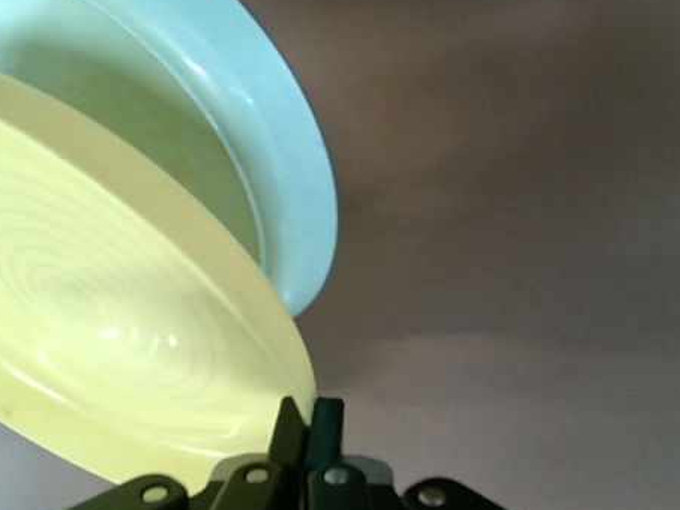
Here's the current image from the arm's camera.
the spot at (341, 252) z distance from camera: 20.2 cm
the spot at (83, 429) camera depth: 21.1 cm
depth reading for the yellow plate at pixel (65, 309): 18.7 cm
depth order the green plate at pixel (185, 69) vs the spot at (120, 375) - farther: The spot at (120, 375)
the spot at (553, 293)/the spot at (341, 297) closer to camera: The spot at (553, 293)
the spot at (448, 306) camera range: 19.9 cm
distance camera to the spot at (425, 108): 15.7 cm
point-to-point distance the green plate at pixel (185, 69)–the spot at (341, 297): 9.8 cm
